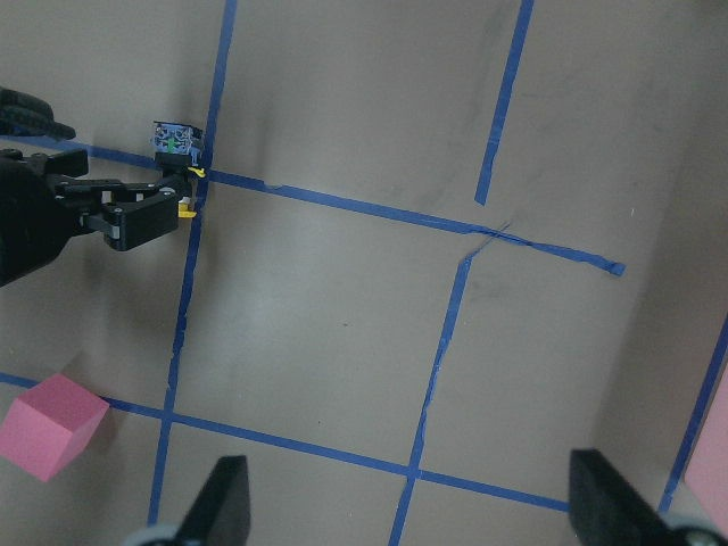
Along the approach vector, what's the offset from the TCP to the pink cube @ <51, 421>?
0.290 metres
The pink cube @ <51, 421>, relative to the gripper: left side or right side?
left
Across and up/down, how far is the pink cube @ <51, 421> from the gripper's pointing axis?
left: 0.291 metres and down: 0.102 metres
